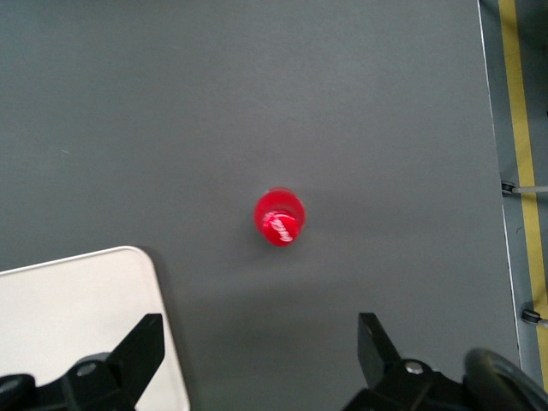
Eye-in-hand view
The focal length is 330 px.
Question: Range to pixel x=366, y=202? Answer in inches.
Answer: 17.1 in

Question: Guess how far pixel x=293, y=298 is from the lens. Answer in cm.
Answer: 44.1 cm

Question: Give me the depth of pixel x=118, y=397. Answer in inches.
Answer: 3.1 in

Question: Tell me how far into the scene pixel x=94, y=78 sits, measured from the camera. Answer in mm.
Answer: 411 mm

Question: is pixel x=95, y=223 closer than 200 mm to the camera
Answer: no

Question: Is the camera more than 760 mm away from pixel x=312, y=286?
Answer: no

